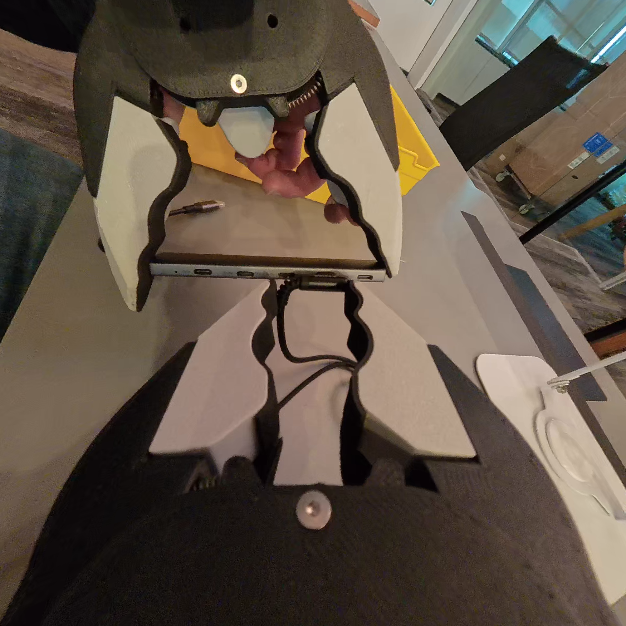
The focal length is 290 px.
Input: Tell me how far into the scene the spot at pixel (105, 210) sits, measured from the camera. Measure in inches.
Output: I'd say 4.8in.
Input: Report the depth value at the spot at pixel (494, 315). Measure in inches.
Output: Its depth is about 16.7in.
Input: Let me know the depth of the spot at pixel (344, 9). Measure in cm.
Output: 10.8cm, roughly.
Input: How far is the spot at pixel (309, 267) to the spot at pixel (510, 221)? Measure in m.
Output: approx 3.587m
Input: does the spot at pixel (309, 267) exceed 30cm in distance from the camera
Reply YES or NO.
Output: NO
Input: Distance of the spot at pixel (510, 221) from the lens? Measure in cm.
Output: 296.9cm.
